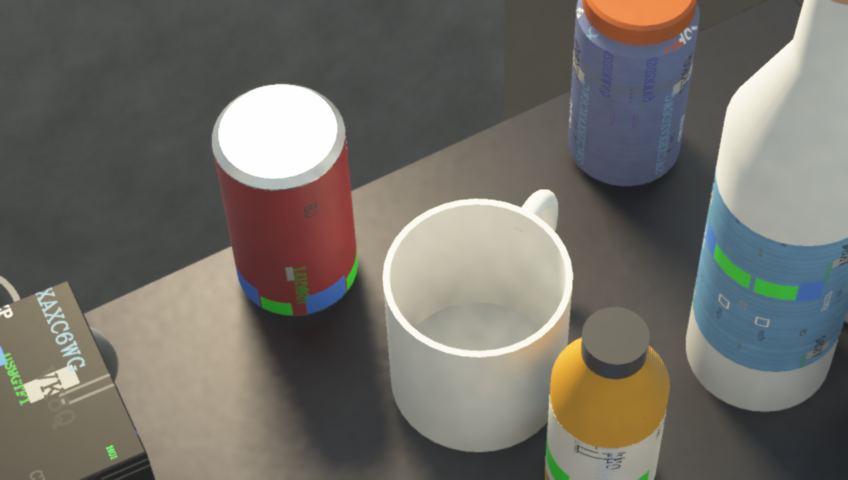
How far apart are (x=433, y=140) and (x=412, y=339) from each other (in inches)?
32.02

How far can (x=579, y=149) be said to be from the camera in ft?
3.315

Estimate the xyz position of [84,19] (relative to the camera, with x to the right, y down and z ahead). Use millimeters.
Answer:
(-247, -160, 1322)

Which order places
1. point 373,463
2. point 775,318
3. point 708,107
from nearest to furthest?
1. point 775,318
2. point 373,463
3. point 708,107

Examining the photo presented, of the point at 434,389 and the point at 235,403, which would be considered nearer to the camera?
the point at 434,389

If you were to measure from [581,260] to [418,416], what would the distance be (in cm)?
13.9

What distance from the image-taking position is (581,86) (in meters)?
0.969

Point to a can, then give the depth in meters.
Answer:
[287, 198], 0.885 meters

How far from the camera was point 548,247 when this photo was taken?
899mm

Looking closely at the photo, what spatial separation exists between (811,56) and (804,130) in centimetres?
3.6

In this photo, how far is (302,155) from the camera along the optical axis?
0.885m

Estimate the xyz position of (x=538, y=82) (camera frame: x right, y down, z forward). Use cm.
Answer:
(13.2, -18.1, 209.2)

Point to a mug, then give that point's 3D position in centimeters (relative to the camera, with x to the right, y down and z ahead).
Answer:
(477,304), at (2.9, 3.5, 97.4)

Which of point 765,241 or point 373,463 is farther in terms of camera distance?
point 373,463

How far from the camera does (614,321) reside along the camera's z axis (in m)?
0.812

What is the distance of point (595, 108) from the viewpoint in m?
0.970

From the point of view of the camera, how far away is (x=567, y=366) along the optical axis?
2.728 ft

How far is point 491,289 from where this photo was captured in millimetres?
963

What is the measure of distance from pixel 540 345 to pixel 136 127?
65.8 centimetres
